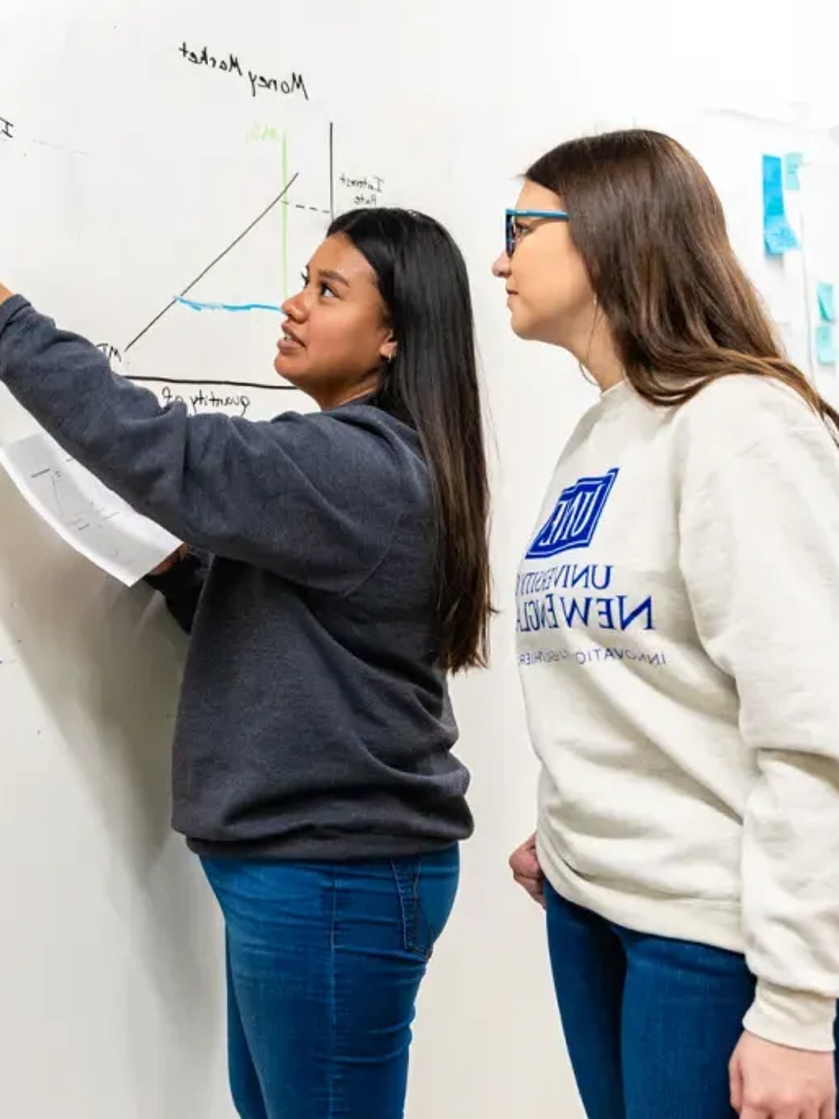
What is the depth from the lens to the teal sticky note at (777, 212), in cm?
267.0
